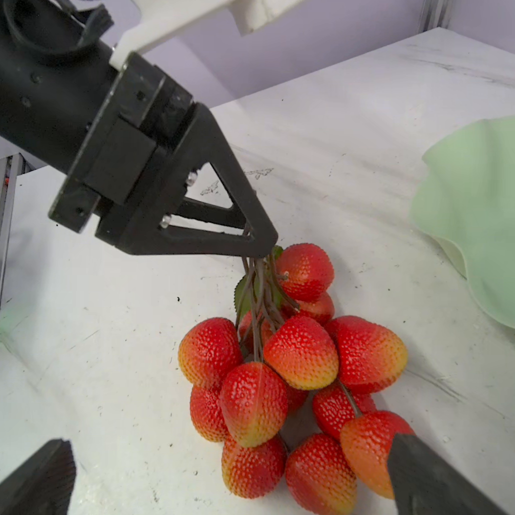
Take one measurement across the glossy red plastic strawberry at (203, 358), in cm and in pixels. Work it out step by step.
Physical size: about 3.9 cm
Opposite edges: (186, 377), (234, 326)
Size in pixels = sqrt((234 - 186)^2 + (377 - 326)^2) = 70 px
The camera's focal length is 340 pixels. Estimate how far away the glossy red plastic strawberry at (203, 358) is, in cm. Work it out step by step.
Depth = focal length * physical size / size in pixels = 340 * 3.9 / 70 = 18.9 cm
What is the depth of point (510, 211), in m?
0.294
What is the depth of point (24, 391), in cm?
26.9
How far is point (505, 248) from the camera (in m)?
0.278
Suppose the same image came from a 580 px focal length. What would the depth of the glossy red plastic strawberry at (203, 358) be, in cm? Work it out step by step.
Depth = focal length * physical size / size in pixels = 580 * 3.9 / 70 = 32.3 cm
